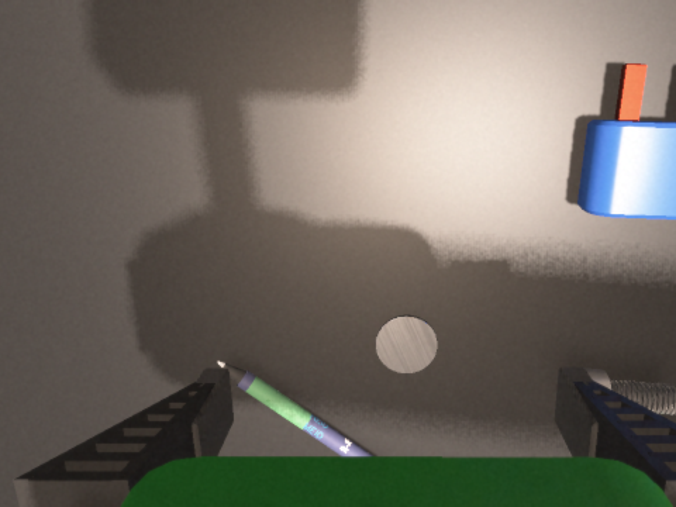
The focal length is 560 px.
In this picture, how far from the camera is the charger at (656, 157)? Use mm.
Around 169 mm
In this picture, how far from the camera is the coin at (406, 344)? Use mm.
Around 214 mm
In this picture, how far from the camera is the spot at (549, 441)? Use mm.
Around 223 mm
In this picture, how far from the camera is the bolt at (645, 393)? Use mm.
Around 199 mm
